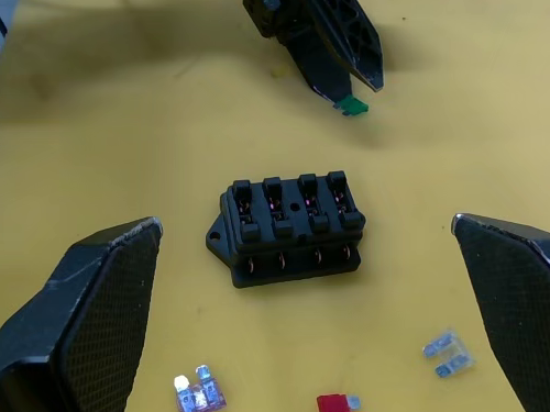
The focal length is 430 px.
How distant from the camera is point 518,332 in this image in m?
0.080

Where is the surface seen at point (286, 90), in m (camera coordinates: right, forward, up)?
(0.008, 0.285, 0.077)

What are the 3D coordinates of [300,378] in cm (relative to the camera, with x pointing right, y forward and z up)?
(1.1, 19.0, -7.6)

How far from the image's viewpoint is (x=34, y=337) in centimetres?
5.8

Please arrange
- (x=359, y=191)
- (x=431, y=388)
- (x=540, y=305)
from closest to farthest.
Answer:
1. (x=540, y=305)
2. (x=431, y=388)
3. (x=359, y=191)

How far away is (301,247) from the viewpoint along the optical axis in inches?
8.00

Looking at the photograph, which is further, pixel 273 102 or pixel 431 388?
pixel 273 102

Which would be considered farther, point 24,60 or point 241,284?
point 24,60

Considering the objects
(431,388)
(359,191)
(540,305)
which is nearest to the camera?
(540,305)

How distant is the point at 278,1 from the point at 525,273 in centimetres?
23.4

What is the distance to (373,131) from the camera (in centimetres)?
27.4

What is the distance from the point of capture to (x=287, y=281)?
21.4cm

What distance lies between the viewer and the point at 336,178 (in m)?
0.212

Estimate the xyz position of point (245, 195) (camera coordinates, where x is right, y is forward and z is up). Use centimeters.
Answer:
(-1.4, 20.6, 0.5)

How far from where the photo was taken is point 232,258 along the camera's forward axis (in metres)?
0.202

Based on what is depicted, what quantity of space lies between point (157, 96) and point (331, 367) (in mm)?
190

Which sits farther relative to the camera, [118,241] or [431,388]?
[431,388]

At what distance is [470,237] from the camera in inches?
3.90

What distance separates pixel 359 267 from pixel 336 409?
71 millimetres

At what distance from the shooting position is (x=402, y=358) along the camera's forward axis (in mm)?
199

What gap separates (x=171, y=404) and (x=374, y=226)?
13.6 cm

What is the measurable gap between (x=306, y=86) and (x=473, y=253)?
0.213m

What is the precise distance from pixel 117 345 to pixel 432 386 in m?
0.163
